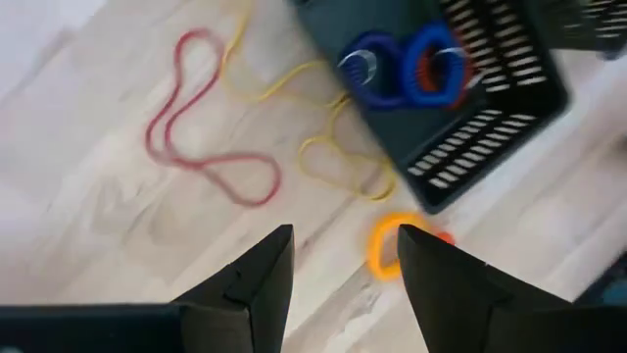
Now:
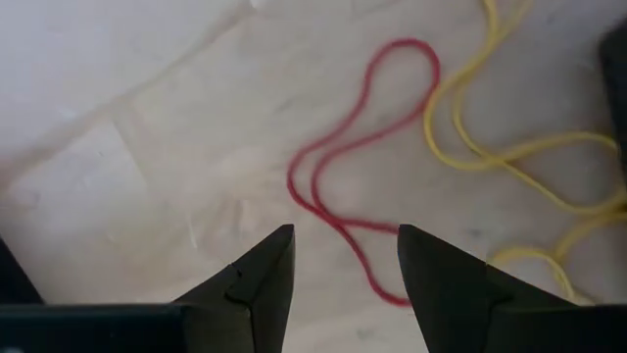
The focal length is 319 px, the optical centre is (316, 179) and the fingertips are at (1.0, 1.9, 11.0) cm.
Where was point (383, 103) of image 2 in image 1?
[194, 75]
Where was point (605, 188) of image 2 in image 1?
[333, 89]
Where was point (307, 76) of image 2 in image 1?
[132, 72]
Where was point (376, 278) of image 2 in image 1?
[237, 195]
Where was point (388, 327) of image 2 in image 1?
[258, 227]
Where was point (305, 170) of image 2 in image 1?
[158, 135]
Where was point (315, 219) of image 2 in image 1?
[179, 169]
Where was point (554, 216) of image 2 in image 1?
[316, 113]
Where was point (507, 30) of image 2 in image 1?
[245, 14]
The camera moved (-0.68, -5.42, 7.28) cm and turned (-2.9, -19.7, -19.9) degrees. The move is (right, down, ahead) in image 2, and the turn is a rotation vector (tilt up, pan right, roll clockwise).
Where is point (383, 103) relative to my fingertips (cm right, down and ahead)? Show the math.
In image 1: (194, 75)
Lens distortion: small
Without the rotation = (194, 75) rotated by (2.9, 19.7, 19.9) degrees = (349, 47)
Shift in y = 47 - 103 = -56 px
Pixels from centre = 47 - 179 = -132 px
Depth = (focal length × move down - pixels from centre × move ahead) / shift = (319 × (-5.42) - (-132) × 7.28) / (-56) = (-1728.98 - (-960.96)) / (-56) = -768.02 / (-56) = 13.7 cm
Right of the camera = (x - centre x) × depth / focal length = (383 - 316) × 13.7 / 319 = 2.9 cm
Down from the camera = (y - centre y) × depth / focal length = (103 - 179) × 13.7 / 319 = -3.3 cm
From the fingertips = (right, down, depth) - fingertips = (2.9, -3.3, 13.7) - (1.0, 1.9, 11.0) = (1.9, -5.2, 2.7) cm
Is that point where the fingertips would close? no
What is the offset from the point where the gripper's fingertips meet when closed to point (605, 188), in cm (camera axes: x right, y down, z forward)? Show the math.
In image 1: (333, 89)
Lens distortion: small
Without the rotation = (333, 89) rotated by (2.9, 19.7, 19.9) degrees = (486, 94)
Shift in x = 486 - 605 = -119 px
Pixels from centre = 486 - 316 = 170 px
Depth = (focal length × move right - pixels from centre × move ahead) / shift = (319 × (-0.68) - 170 × 7.28) / (-119) = (-216.92 - 1237.6) / (-119) = -1454.52 / (-119) = 12.2 cm
Right of the camera ≈ 11.3 cm
Down from the camera ≈ 0.4 cm
From the fingertips = (right, down, depth) - fingertips = (11.3, 0.4, 12.2) - (1.0, 1.9, 11.0) = (10.3, -1.5, 1.2) cm
Is that point where the fingertips would close? no
